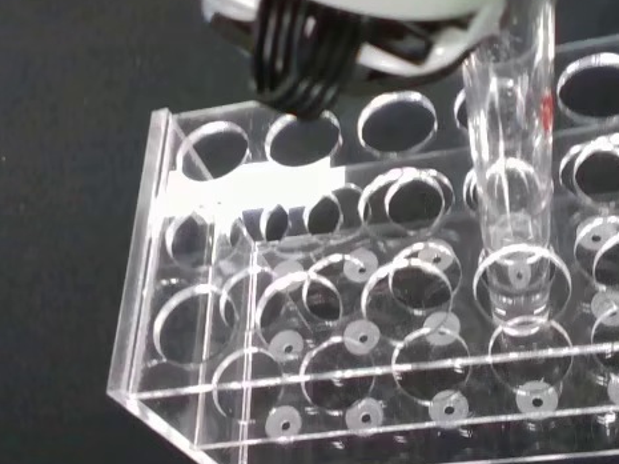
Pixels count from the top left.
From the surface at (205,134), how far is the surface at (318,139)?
Around 85 mm, point to point.
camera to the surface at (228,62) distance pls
It's roughly 326 mm from the lens.
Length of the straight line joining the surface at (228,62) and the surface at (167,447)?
I'd say 155 mm.
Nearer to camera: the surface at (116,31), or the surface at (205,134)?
The surface at (205,134) is nearer the lens.
